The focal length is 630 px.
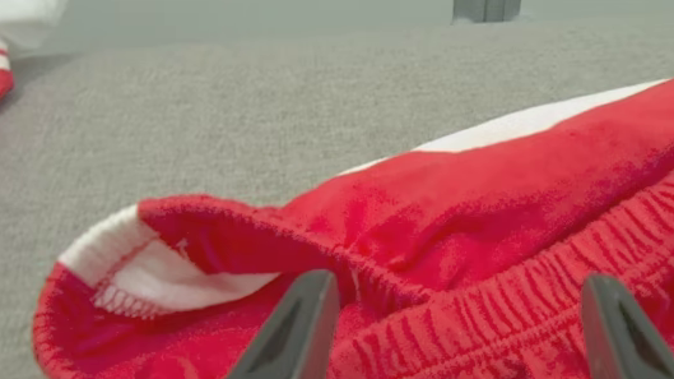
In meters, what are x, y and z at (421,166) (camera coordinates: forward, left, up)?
(0.177, -0.024, 0.007)

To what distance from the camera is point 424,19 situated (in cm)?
66.8

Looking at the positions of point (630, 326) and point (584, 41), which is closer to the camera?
point (630, 326)

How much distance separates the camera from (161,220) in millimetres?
164

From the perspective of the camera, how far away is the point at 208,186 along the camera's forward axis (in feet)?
0.791

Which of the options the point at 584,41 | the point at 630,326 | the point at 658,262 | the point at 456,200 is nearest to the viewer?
the point at 630,326

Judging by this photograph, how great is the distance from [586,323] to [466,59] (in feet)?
0.795

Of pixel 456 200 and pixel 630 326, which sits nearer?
pixel 630 326

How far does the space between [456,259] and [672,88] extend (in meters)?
0.136

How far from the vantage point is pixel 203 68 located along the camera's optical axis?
0.334m

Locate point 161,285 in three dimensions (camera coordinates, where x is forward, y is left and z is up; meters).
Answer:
(0.175, 0.046, -0.026)

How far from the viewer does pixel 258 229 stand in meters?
0.166

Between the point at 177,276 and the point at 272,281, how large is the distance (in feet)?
0.082

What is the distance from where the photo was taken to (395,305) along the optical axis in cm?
15.4

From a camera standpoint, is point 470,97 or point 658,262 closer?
point 658,262

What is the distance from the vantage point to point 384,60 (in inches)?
12.76

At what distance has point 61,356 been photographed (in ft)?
0.505

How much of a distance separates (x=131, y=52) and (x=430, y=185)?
0.248 meters

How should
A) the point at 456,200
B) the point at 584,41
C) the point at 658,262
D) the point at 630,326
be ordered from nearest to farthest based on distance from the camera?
the point at 630,326
the point at 658,262
the point at 456,200
the point at 584,41

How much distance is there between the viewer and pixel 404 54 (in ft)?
1.090

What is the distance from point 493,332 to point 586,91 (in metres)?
0.183

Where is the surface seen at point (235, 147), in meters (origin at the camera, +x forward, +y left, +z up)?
(0.261, 0.039, 0.016)

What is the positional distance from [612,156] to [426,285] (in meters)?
0.060
